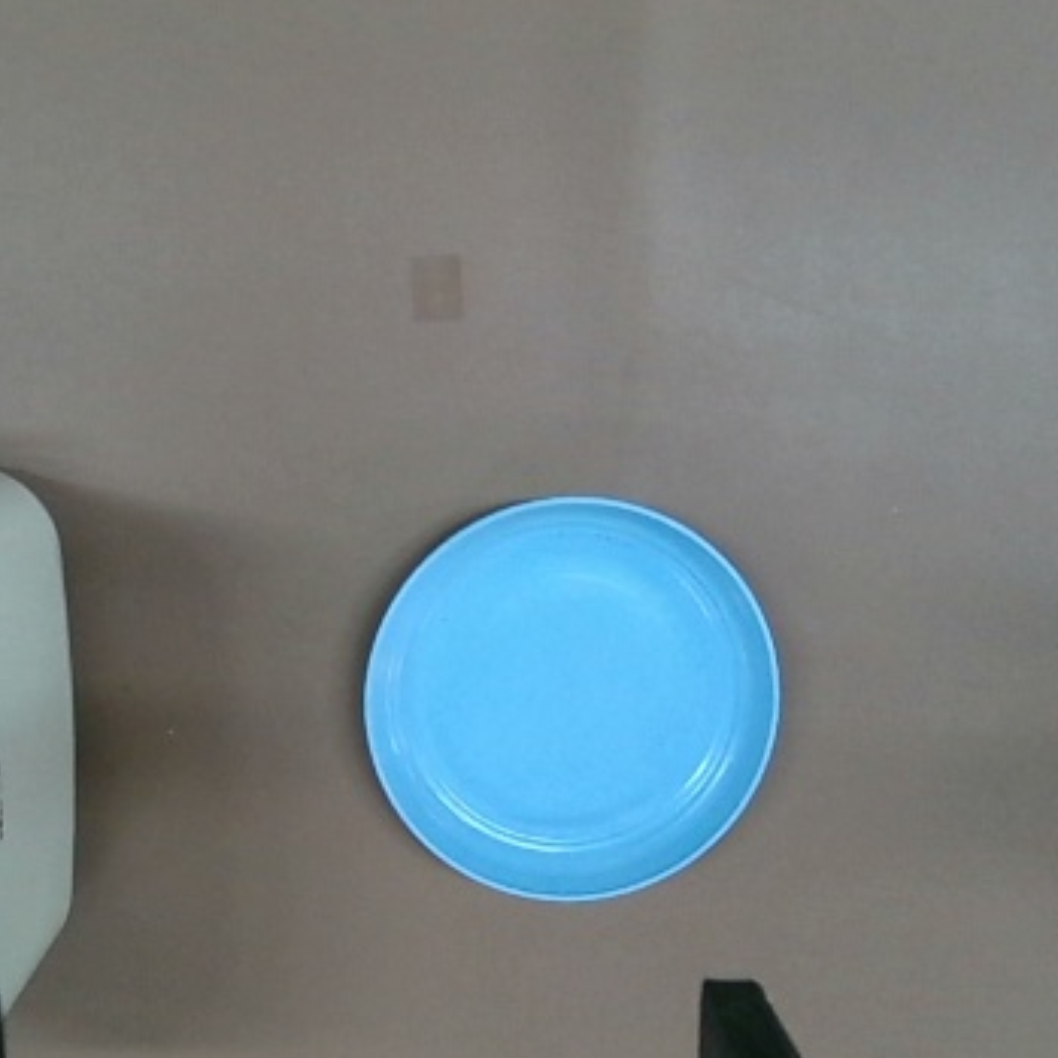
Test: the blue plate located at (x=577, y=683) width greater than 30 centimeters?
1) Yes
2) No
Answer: 2)
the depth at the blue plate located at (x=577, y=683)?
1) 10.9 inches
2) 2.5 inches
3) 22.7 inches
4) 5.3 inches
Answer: 3)
